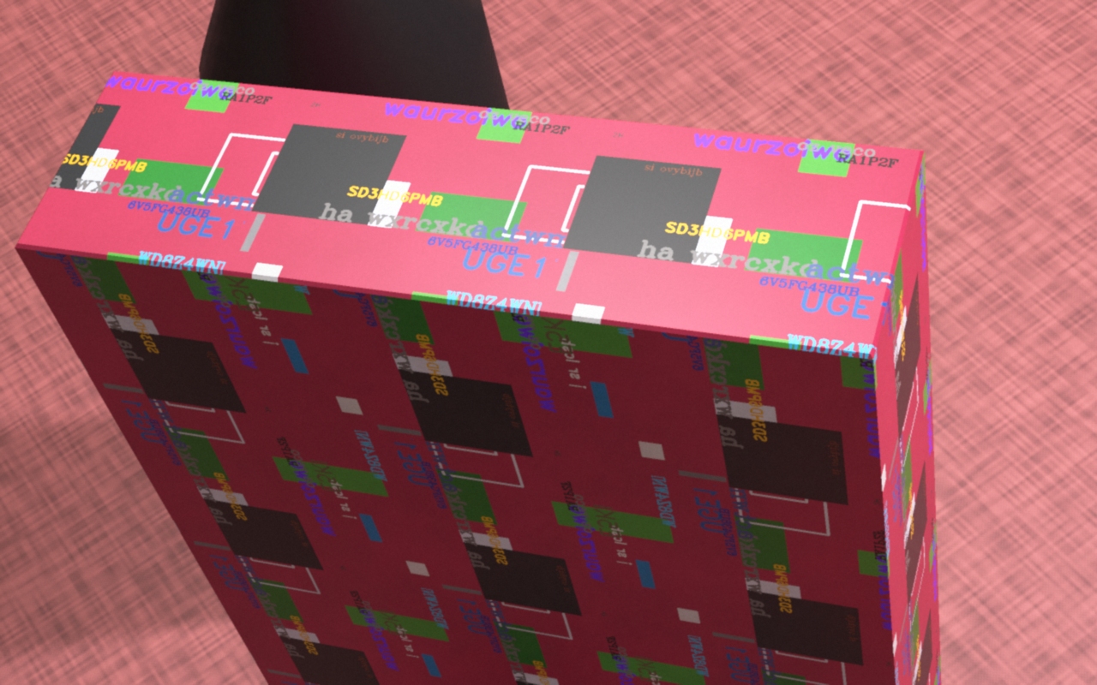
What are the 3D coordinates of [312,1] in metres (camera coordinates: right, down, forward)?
(-0.066, -0.095, 0.559)

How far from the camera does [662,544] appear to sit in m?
0.489

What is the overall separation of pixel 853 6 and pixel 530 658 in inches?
17.51

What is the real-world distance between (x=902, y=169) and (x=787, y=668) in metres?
0.152

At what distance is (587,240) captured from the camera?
43.6 cm

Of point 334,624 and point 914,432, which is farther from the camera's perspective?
point 334,624

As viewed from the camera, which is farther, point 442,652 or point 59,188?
point 442,652

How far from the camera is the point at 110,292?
469 mm

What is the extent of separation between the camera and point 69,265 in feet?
1.524

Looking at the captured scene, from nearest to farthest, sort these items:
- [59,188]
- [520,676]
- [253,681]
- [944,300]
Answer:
[59,188]
[520,676]
[253,681]
[944,300]

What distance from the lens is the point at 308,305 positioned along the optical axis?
449mm

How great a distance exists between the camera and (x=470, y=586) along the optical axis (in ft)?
1.760

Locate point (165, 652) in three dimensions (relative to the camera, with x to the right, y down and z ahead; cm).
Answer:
(-14.4, 11.7, 75.9)

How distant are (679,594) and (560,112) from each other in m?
0.425

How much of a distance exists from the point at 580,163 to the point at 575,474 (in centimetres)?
7.5

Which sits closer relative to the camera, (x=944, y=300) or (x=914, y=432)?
(x=914, y=432)

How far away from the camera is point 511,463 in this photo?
0.479 m

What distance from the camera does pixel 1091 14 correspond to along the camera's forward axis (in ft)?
2.888

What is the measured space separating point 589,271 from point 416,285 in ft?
0.124

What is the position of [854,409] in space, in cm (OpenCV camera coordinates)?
(6.4, 1.4, 42.1)

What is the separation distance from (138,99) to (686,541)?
170 millimetres

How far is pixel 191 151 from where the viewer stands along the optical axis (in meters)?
0.474

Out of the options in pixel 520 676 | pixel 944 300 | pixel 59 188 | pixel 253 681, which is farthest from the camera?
pixel 944 300
